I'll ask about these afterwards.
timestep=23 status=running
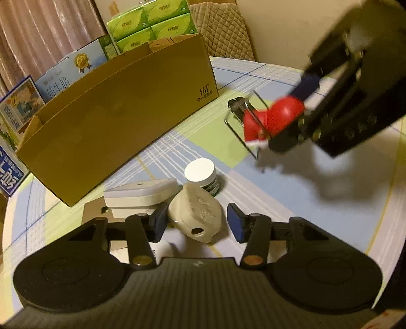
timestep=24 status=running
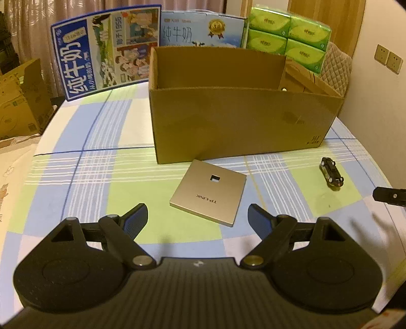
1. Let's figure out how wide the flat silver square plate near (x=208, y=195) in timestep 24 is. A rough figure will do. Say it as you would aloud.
Nine centimetres
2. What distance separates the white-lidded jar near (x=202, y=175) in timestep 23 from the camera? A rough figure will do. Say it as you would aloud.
Eighteen centimetres
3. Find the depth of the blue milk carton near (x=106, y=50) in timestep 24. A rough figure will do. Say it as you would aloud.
Thirty-seven centimetres
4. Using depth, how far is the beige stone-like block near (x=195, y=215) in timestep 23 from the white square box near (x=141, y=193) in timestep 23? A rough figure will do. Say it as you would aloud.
Five centimetres
